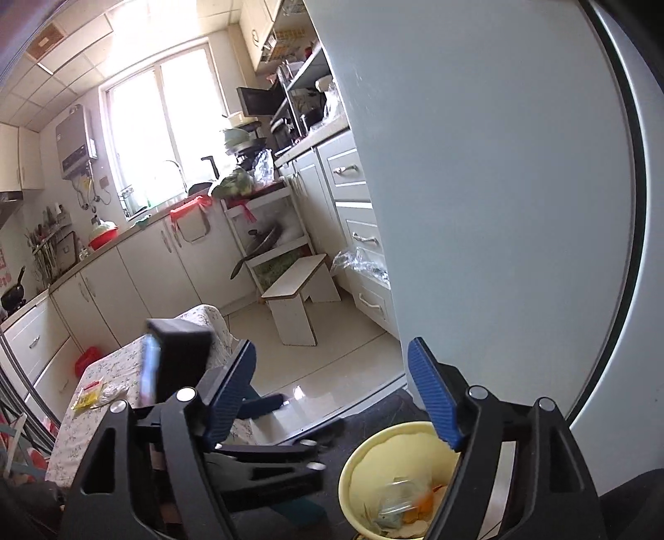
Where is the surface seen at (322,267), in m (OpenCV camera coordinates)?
(-0.049, -0.053, 1.224)

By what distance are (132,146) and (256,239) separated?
1.529 meters

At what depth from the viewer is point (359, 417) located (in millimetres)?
660

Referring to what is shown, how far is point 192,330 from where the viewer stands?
113 millimetres

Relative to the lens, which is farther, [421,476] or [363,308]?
[363,308]

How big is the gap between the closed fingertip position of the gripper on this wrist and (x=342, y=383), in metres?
0.766

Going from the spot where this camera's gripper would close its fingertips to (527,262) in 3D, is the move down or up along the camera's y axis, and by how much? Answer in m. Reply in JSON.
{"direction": "up", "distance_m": 0.052}

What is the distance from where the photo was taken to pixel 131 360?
0.472 meters

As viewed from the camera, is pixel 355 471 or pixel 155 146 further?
pixel 155 146

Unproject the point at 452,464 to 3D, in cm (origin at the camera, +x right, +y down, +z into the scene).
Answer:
(22.4, 34.7, 34.5)

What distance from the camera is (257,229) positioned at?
1.332 m

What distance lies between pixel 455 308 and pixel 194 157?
2.041 meters

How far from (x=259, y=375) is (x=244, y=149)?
143.6 cm

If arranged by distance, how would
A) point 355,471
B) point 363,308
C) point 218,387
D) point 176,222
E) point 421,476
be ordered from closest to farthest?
point 218,387, point 355,471, point 421,476, point 363,308, point 176,222

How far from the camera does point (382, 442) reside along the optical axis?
371mm

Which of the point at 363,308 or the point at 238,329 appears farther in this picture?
the point at 238,329

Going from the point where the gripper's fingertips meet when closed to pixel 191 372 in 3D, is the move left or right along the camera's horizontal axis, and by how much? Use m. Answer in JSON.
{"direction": "left", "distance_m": 0.072}

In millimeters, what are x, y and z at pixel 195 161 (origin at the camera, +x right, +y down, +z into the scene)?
(-1064, -905, 1625)

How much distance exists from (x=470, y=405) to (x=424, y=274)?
31.8cm

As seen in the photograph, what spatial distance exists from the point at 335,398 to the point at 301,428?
15.2 centimetres

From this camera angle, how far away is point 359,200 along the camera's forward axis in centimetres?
74.2

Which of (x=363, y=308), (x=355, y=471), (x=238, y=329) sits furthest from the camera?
(x=238, y=329)

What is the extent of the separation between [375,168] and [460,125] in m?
0.181

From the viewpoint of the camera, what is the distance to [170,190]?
5.342 feet

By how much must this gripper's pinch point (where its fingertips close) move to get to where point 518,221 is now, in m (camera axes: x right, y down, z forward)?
(0.168, -0.088, 0.054)

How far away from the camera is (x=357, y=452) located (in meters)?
0.349

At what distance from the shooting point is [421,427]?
0.362 meters
